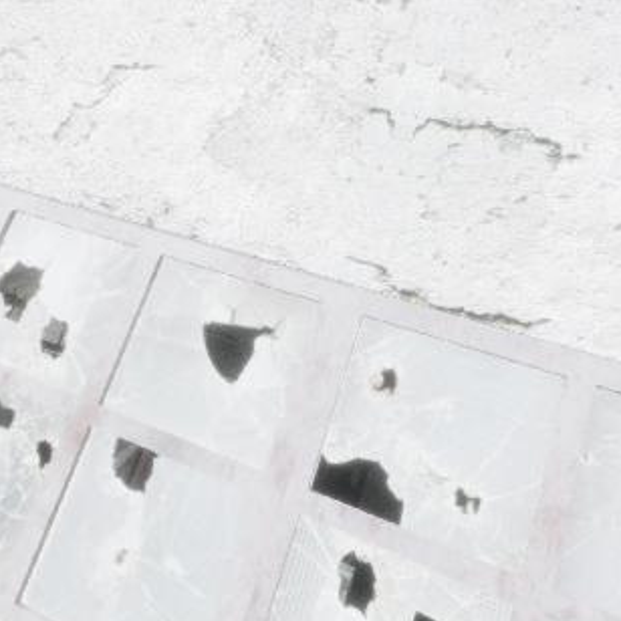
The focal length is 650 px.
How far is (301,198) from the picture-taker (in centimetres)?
417

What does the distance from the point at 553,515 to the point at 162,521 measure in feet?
26.5

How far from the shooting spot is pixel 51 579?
12.8m

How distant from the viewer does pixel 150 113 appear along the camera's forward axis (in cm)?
455

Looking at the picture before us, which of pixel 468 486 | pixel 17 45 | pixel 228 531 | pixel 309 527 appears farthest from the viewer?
pixel 468 486

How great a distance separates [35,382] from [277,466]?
5.63 feet

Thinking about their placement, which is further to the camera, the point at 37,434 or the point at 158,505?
the point at 37,434

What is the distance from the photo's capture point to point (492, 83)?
4127mm

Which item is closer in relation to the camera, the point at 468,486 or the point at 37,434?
the point at 37,434

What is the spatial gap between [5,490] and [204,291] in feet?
23.8

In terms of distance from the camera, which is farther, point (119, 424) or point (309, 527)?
point (309, 527)

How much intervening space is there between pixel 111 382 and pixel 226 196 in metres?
1.43

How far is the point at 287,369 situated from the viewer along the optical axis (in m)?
22.7

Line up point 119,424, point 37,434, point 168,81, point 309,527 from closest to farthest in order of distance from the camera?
1. point 119,424
2. point 168,81
3. point 309,527
4. point 37,434

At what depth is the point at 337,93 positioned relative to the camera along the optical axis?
14.1ft

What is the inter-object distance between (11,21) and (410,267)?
3958 millimetres

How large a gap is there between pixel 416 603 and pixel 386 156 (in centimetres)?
1741

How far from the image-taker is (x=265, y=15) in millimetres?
4578

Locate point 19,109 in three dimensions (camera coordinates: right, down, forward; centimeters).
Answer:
(-230, -159, 478)

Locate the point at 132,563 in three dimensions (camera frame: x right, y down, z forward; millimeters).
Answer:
(-2786, 3823, 10436)

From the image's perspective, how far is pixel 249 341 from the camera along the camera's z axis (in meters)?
23.2

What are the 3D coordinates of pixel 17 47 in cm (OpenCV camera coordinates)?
(-243, -218, 495)

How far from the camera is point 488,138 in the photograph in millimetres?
4043
